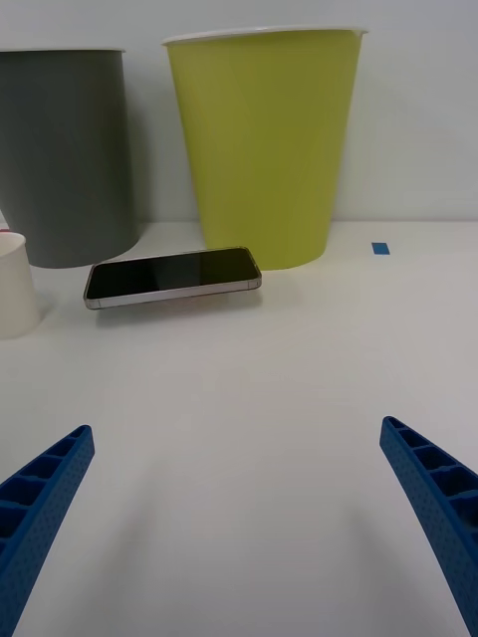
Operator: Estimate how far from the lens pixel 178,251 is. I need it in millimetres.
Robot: 521 millimetres
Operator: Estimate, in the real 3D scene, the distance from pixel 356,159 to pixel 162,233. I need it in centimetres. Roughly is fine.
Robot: 29 centimetres
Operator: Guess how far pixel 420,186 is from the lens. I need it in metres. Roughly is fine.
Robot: 0.55 metres
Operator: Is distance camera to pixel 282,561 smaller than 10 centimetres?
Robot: nope
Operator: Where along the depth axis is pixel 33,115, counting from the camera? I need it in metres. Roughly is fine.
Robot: 0.38 metres
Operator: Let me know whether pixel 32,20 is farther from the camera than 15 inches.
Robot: yep
